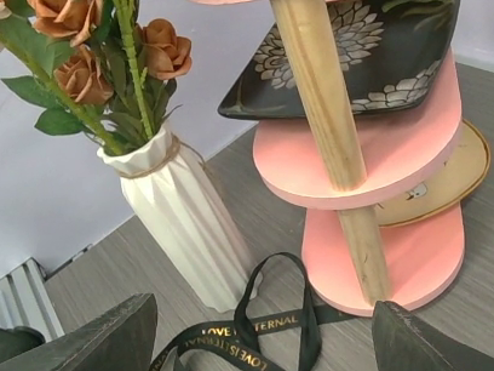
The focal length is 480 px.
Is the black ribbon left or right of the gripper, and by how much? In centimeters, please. 4.0 centimetres to the left
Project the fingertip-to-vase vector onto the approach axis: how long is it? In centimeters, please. 23.9 centimetres
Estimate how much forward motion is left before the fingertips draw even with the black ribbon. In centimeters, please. 18.6 centimetres
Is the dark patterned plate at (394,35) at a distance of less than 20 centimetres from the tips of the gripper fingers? No
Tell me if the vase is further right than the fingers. No
